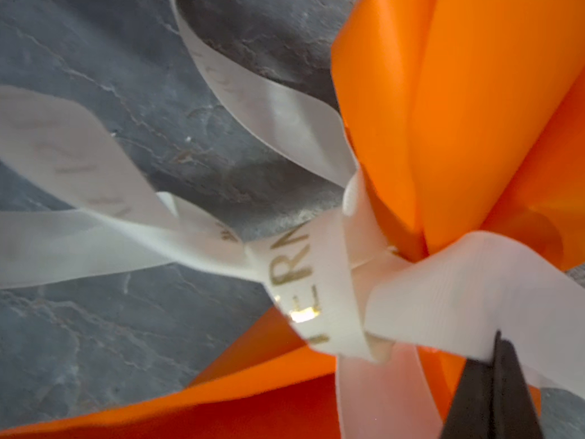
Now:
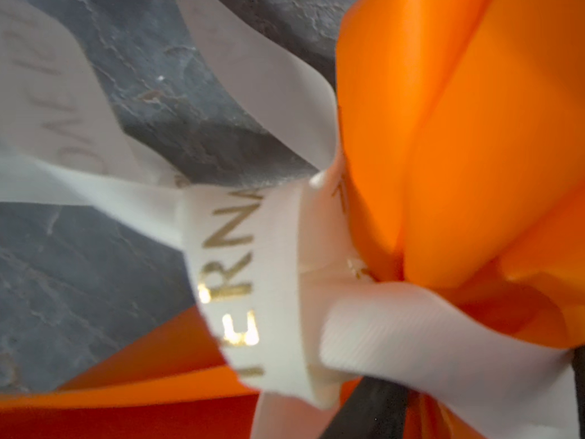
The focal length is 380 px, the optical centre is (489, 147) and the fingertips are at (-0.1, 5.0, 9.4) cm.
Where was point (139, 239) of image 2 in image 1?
[200, 278]
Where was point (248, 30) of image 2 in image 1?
[253, 76]
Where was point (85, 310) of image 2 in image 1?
[169, 351]
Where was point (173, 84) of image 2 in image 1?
[200, 141]
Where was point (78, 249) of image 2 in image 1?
[153, 300]
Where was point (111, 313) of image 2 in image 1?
[191, 348]
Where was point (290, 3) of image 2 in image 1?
[282, 46]
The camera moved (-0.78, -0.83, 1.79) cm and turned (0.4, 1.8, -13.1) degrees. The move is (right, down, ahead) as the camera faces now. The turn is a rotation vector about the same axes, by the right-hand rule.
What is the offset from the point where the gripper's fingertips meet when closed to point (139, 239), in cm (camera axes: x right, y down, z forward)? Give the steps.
Match in image 1: (200, 278)
Lens distortion: small, but non-square pixels can throw off triangulation
Estimated depth ≈ 14.8 cm
Right of the camera ≈ -13.7 cm
Down from the camera ≈ 3.4 cm
Offset = (right, down, depth) - fingertips = (-13.7, 3.4, 14.8) - (-0.1, 5.0, 9.4) = (-13.6, -1.6, 5.4) cm
Is that point where the fingertips would close? no
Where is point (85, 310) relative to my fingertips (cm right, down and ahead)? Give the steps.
Match in image 1: (169, 351)
Lens distortion: small, but non-square pixels can throw off triangulation
Estimated depth ≈ 15.0 cm
Right of the camera ≈ -16.0 cm
Down from the camera ≈ 6.1 cm
Offset = (right, down, depth) - fingertips = (-16.0, 6.1, 15.0) - (-0.1, 5.0, 9.4) = (-15.9, 1.1, 5.6) cm
Is that point where the fingertips would close? no
